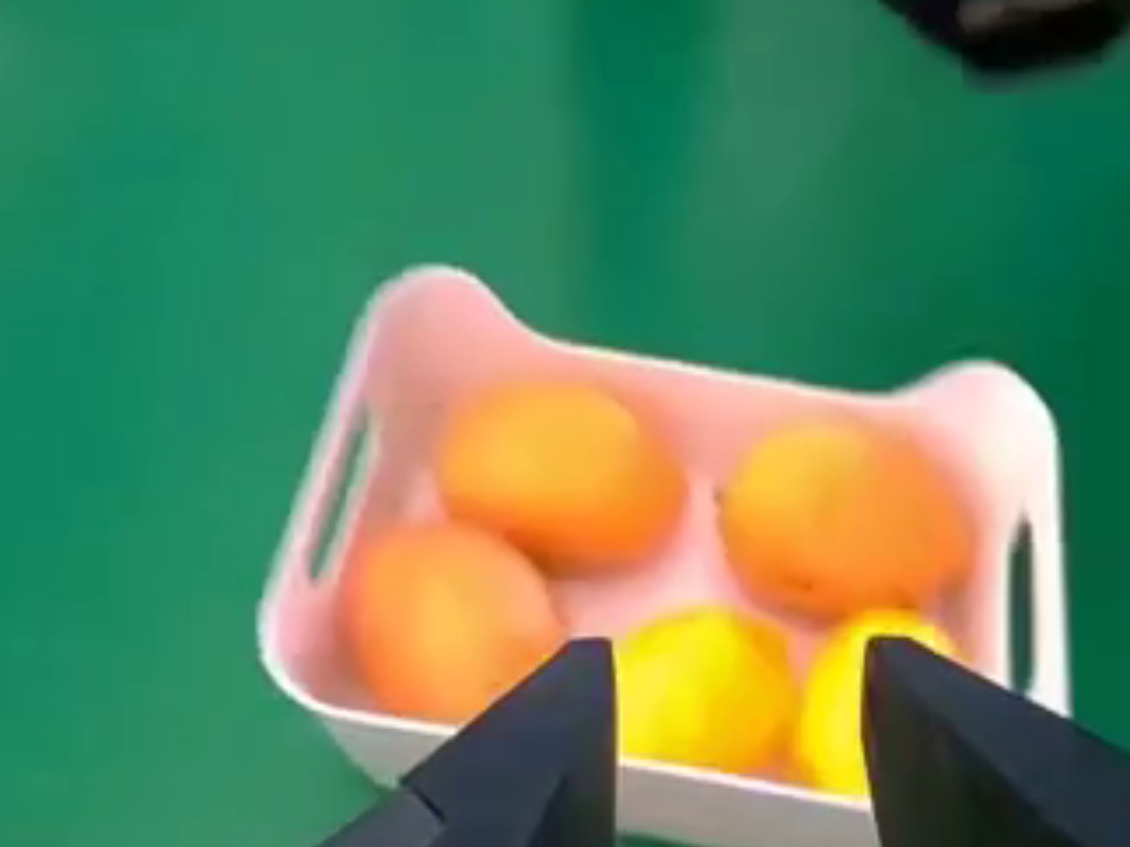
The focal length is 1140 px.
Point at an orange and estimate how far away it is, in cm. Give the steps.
Position in the image: (561, 470)
Edges: (453, 414), (674, 529)
Size in the image = √((674 − 453)² + (529 − 414)²) = 249 px
Real size ≈ 7.5 cm
Distance = focal length × real size / size in the image = 1140 × 7.5 / 249 = 34.3 cm
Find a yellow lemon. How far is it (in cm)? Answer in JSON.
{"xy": [830, 757], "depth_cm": 30.2}
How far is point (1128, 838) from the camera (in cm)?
6.7
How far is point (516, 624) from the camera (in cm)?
30.1
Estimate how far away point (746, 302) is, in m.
0.436
